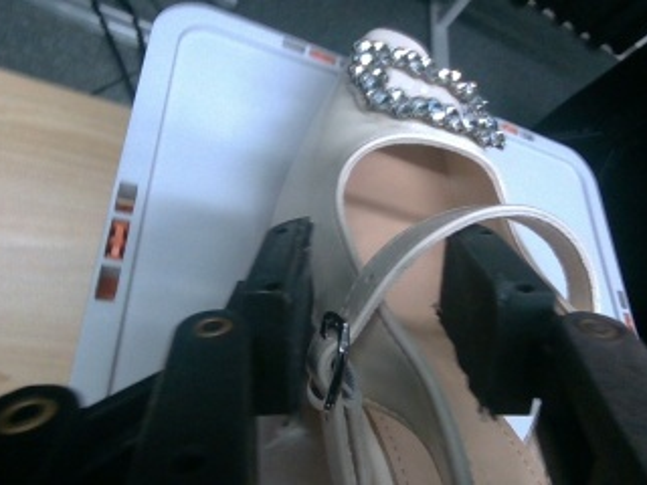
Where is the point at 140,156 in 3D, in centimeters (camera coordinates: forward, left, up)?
(13.9, 5.7, 2.7)

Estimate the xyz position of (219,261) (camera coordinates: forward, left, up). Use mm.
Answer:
(139, 33, -6)

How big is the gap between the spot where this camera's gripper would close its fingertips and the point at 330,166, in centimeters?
3.1

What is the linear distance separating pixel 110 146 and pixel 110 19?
3.121ft

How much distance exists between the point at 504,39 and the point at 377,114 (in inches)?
80.00

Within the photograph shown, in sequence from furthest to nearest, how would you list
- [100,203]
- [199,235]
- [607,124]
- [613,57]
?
[613,57] → [607,124] → [100,203] → [199,235]

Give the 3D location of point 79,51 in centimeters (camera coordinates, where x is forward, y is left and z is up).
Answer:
(99.9, 54.7, 43.0)

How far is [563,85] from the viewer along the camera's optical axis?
1916mm

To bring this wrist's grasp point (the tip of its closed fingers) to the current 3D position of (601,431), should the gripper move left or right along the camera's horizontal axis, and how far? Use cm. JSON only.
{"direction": "right", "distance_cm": 2.1}

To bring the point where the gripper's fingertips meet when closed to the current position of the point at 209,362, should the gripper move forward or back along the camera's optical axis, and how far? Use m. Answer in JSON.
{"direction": "back", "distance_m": 0.052}

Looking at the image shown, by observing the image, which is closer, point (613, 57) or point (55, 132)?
point (55, 132)

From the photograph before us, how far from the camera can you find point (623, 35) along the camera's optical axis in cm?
214.1

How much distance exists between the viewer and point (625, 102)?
1.174 meters

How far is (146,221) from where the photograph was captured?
0.133 meters

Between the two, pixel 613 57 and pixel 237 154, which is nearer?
pixel 237 154

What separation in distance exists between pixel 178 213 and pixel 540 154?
197mm

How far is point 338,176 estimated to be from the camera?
0.111 metres

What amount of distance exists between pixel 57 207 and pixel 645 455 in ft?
1.056

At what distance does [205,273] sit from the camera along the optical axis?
13.5cm

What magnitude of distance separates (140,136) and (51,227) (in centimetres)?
18.3

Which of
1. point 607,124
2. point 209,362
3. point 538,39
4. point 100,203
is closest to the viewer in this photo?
point 209,362

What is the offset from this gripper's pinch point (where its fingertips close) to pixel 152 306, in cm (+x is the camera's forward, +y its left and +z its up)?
(1.1, 6.1, -1.0)

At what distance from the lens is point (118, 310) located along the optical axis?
120 mm

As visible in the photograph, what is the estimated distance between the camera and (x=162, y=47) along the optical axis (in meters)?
0.158

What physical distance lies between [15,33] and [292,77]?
1.075m

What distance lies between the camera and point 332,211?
0.106 meters

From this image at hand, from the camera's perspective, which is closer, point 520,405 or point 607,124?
point 520,405
